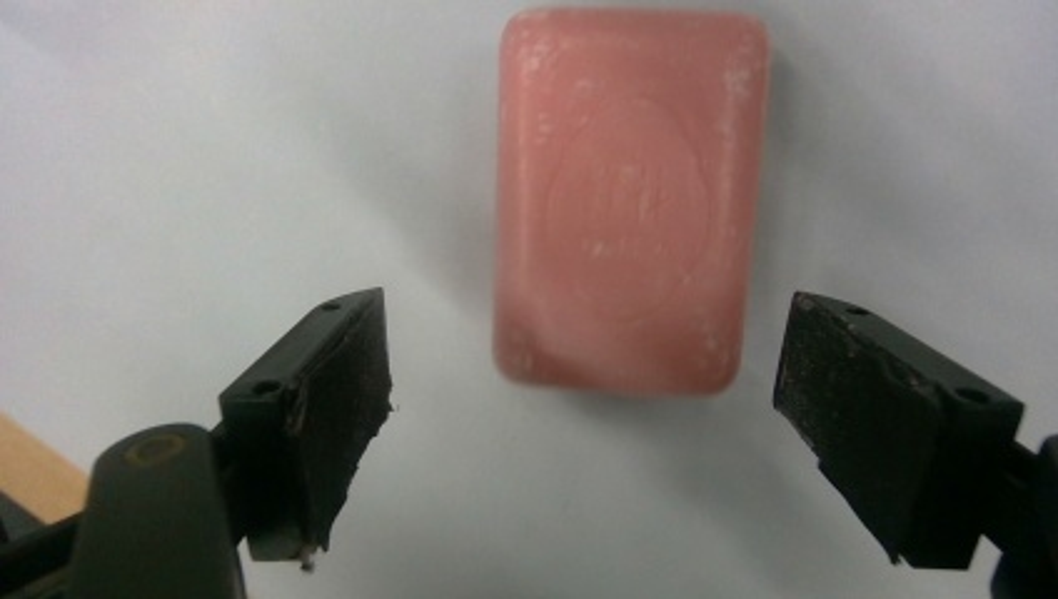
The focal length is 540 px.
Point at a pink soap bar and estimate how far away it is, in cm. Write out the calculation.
Position in the image: (632, 86)
Endpoints: (500, 197), (755, 205)
Size in pixels = sqrt((755 - 500)^2 + (205 - 197)^2) = 255 px
Actual size: about 5.2 cm
Depth = focal length * actual size / size in pixels = 540 * 5.2 / 255 = 11.0 cm
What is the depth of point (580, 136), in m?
0.11
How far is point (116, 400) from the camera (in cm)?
15.7
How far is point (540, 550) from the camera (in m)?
0.16
